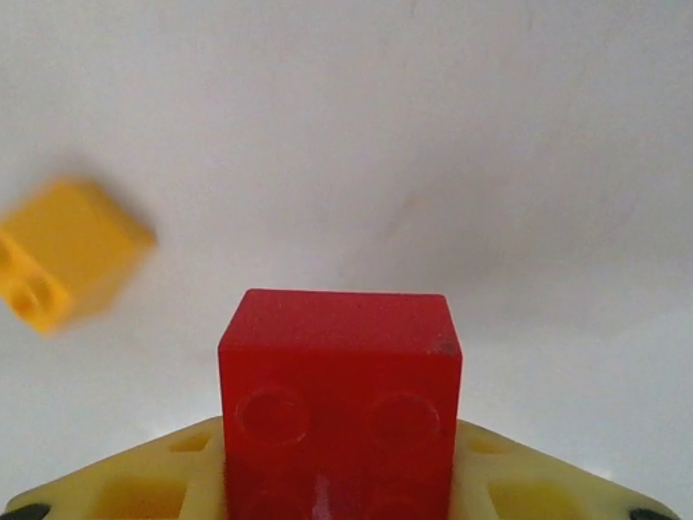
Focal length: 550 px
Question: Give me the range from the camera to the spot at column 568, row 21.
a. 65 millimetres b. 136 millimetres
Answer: b

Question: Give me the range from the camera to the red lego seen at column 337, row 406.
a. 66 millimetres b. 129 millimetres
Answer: a

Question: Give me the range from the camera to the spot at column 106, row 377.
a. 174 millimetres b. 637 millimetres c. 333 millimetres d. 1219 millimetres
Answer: a

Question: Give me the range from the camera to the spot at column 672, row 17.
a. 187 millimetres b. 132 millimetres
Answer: b

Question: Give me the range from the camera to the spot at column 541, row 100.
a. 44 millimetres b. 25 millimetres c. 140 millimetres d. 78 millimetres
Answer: c

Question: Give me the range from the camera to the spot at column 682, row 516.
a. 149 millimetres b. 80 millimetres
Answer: a

